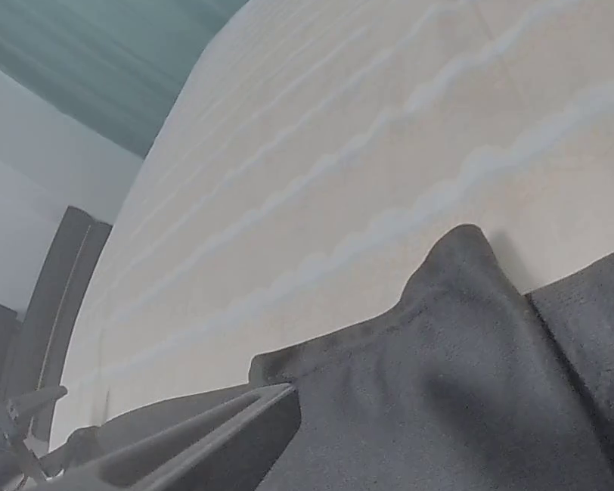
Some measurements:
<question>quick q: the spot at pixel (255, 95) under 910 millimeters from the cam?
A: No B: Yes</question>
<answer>B</answer>
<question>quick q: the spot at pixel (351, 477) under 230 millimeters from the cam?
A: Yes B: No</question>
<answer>A</answer>
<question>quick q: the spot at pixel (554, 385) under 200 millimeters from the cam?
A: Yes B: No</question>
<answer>A</answer>
